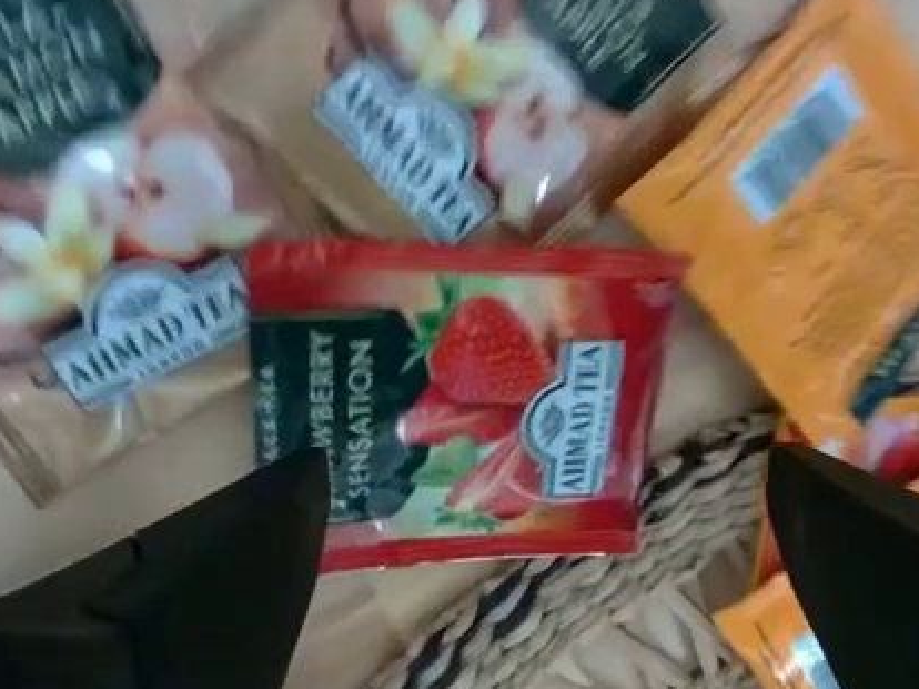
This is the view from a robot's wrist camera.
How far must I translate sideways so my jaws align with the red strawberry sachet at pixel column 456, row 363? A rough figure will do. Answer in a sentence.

Relative to the jaws, the side-to-side position of the red strawberry sachet at pixel column 456, row 363 is 16mm left.

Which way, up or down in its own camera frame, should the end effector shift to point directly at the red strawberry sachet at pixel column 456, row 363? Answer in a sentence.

In image space, the end effector points at the red strawberry sachet at pixel column 456, row 363 after moving up.

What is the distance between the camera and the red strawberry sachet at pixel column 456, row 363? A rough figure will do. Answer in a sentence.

The red strawberry sachet at pixel column 456, row 363 lies at roughly 128mm from the camera.

